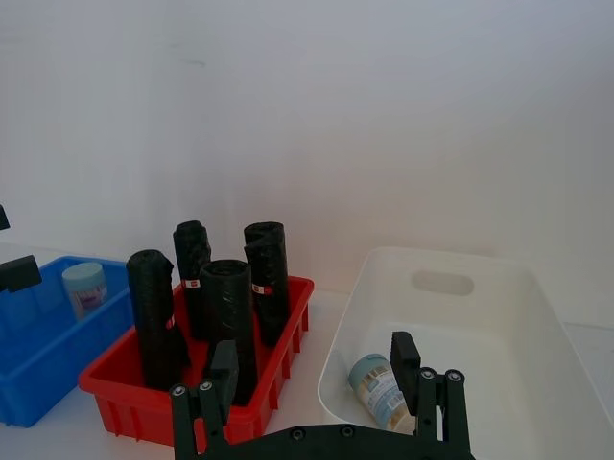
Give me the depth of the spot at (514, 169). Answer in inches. Approx. 18.8 inches
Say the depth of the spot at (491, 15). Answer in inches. Approx. 16.8 inches
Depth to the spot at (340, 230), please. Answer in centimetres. Approx. 58.0 centimetres
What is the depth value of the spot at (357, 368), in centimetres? Approx. 40.1 centimetres
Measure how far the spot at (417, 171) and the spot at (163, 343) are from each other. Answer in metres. Approx. 0.381 metres
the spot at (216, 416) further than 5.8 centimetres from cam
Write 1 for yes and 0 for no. 1
